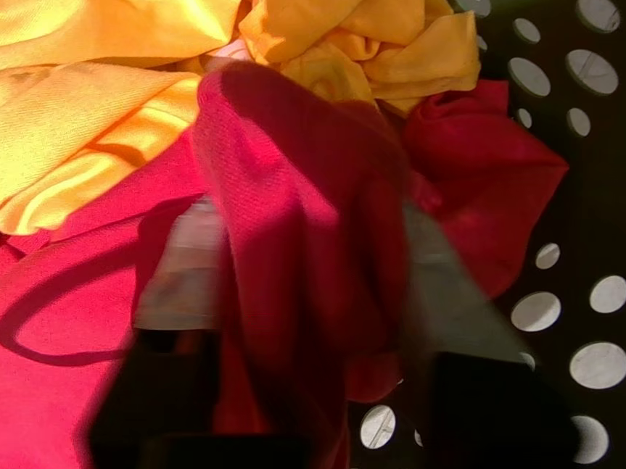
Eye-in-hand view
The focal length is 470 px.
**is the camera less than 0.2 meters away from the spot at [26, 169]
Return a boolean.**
true

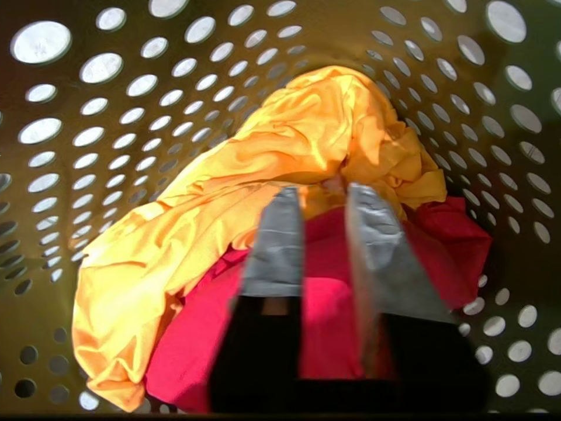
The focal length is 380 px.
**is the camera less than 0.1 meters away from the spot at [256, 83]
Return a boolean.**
false

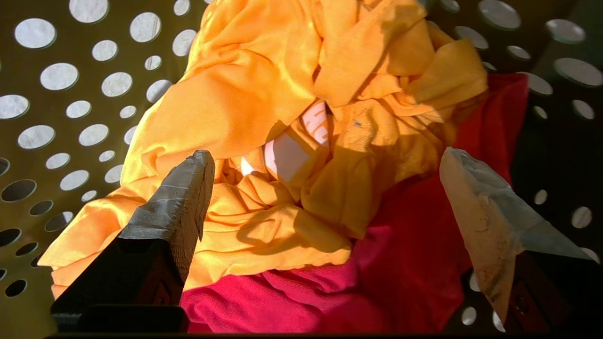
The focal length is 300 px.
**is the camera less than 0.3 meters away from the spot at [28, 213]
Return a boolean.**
true

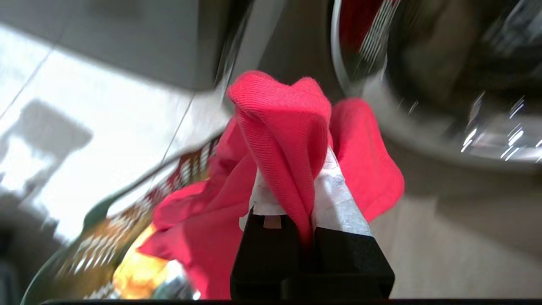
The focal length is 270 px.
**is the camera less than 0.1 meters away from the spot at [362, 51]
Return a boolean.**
false

